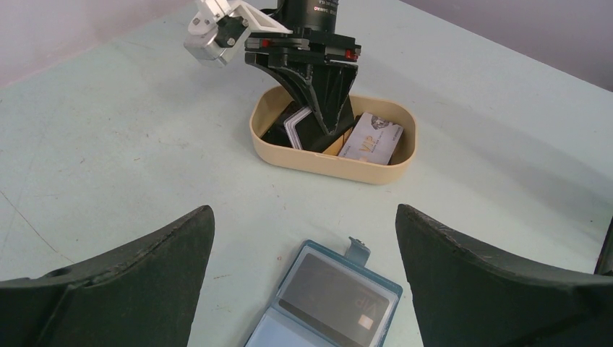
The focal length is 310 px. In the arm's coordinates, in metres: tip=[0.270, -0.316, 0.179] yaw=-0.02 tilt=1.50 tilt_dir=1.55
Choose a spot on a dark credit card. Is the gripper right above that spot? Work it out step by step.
Dark credit card: at (326, 298)
Going straight down, the gripper lands at: (300, 296)
Error right in the image ~ 0.022 m
Error up in the image ~ -0.002 m
Image right, in the arm's axes = (cos(yaw), sin(yaw)) = (cos(-0.02), sin(-0.02)) = (1.000, -0.020)
Image up, in the arm's axes = (-sin(yaw), cos(yaw)) = (0.020, 1.000)
Move = error right * image right + error up * image up = 0.022 * (1.000, -0.020) + (-0.002) * (0.020, 1.000) = (0.022, -0.002) m
New position = tip + move = (0.270, -0.316) + (0.022, -0.002) = (0.292, -0.318) m
Distance to move = sqrt(0.022**2 + (-0.002)**2) = 0.022 m
Lined up (within 0.02 m)? 0.022 >= 0.02, so no
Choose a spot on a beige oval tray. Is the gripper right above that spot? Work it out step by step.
Beige oval tray: at (318, 163)
Going straight down, the gripper lands at: (300, 296)
Error right in the image ~ 0.016 m
Error up in the image ~ 0.135 m
Image right, in the arm's axes = (cos(yaw), sin(yaw)) = (cos(-0.02), sin(-0.02)) = (1.000, -0.020)
Image up, in the arm's axes = (-sin(yaw), cos(yaw)) = (0.020, 1.000)
Move = error right * image right + error up * image up = 0.016 * (1.000, -0.020) + 0.135 * (0.020, 1.000) = (0.019, 0.135) m
New position = tip + move = (0.270, -0.316) + (0.019, 0.135) = (0.289, -0.181) m
Distance to move = sqrt(0.019**2 + 0.135**2) = 0.136 m
Lined up (within 0.02 m)? 0.136 >= 0.02, so no
